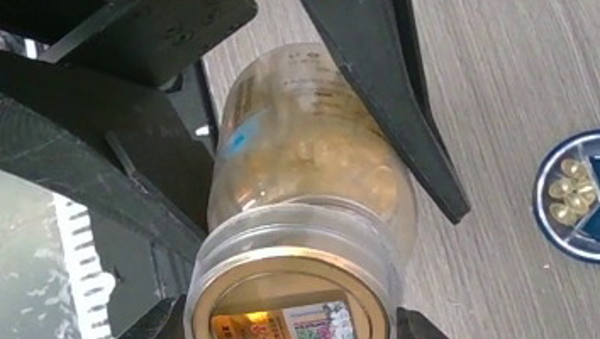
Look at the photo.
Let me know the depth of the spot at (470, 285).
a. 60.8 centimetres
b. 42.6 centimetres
b

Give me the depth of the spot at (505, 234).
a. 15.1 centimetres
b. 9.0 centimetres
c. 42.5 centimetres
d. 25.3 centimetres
c

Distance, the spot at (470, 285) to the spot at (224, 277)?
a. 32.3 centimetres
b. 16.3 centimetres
a

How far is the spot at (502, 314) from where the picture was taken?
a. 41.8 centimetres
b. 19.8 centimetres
a

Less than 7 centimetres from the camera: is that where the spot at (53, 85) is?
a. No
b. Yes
a

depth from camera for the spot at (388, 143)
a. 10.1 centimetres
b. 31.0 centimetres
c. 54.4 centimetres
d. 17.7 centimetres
d

